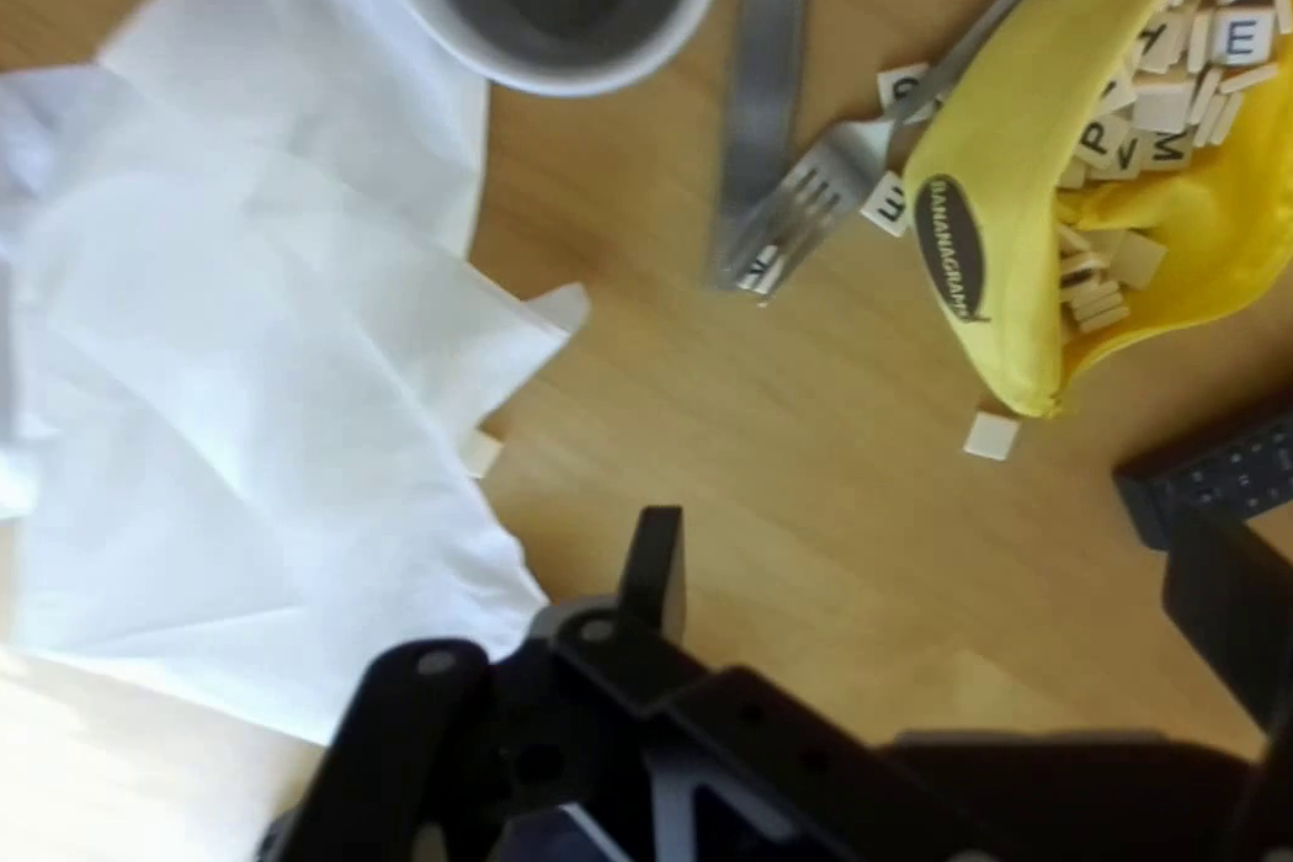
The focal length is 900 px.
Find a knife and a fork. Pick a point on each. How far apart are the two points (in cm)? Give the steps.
Knife: pixel (770, 41), depth ≈ 30.9 cm
Fork: pixel (824, 189), depth ≈ 33.1 cm
Offset across the image ≈ 4.9 cm
Depth offset = 33.1 - 30.9 = 2.2 cm
Straight-line distance = √(offset across the image² + depth offset²) = √(4.9² + 2.2²) = 5.4 cm
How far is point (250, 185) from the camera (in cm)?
29.6
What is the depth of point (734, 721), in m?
0.090
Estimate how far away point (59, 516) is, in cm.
24.7
